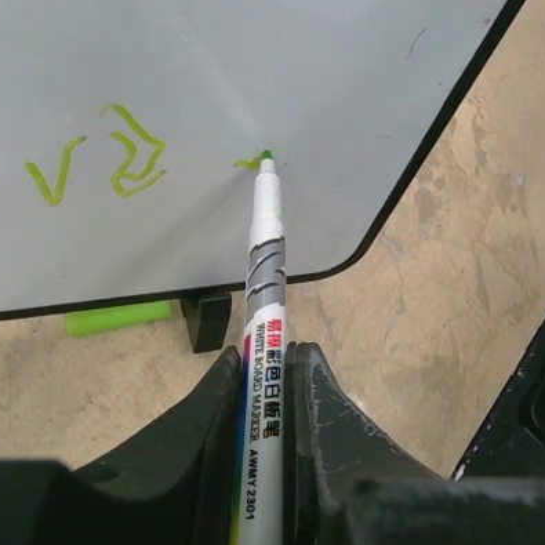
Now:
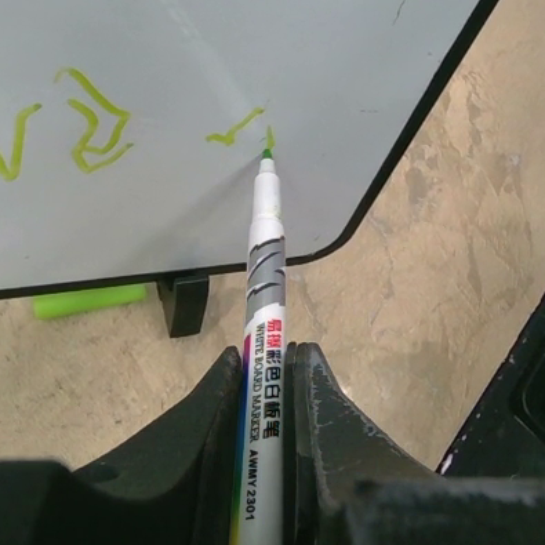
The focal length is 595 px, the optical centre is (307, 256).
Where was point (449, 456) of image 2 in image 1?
[461, 466]
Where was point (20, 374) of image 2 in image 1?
[52, 389]
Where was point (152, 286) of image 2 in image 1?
[176, 303]
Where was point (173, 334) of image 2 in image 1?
[196, 350]
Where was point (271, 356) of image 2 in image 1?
on the gripper
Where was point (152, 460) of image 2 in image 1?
on the gripper
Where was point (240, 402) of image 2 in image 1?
on the gripper
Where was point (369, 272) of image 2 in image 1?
[381, 289]
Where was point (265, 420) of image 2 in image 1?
on the gripper
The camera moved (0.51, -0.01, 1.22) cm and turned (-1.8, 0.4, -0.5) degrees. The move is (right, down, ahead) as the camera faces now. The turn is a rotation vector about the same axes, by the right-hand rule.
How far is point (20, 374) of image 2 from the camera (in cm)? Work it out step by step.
In image 1: (52, 389)
Lens distortion: small
With the camera's turn undone = (52, 389) rotated by (1.8, -0.4, 0.5) degrees = (48, 368)
Shift in x = 48 − 20 = 28 px
Pixels from centre = 48 − 307 = -259 px
Depth = (focal length × move right − pixels from centre × move ahead) / shift = (595 × 0.51 − (-259) × 1.22) / 28 = (303.45 − (-315.98)) / 28 = 619.43 / 28 = 22.1 cm
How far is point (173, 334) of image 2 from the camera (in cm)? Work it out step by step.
In image 1: (196, 350)
Lens distortion: small
With the camera's turn undone = (196, 350) rotated by (1.8, -0.4, 0.5) degrees = (191, 330)
Shift in x = 191 − 173 = 18 px
Pixels from centre = 191 − 307 = -116 px
Depth = (focal length × move right − pixels from centre × move ahead) / shift = (595 × 0.51 − (-116) × 1.22) / 18 = (303.45 − (-141.52)) / 18 = 444.97 / 18 = 24.7 cm
